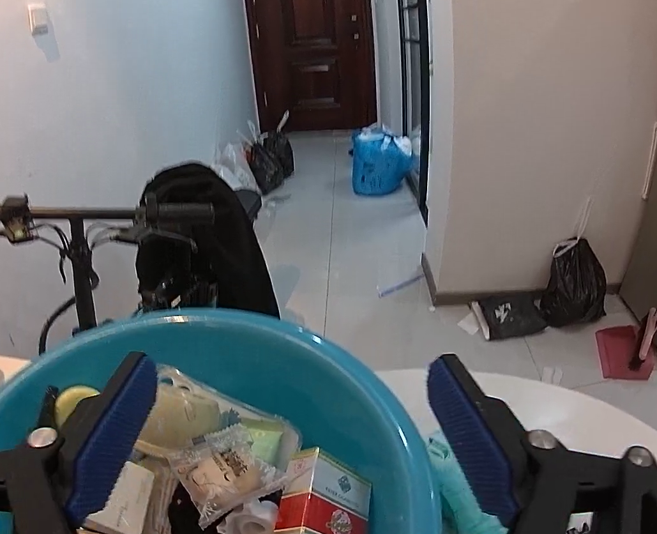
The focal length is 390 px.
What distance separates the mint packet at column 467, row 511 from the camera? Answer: It's 22.4 centimetres away.
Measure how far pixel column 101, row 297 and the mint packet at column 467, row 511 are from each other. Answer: It's about 141.4 centimetres.
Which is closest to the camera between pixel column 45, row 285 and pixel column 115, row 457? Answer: Going with pixel column 115, row 457.
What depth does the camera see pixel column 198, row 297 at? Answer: About 112.9 centimetres.
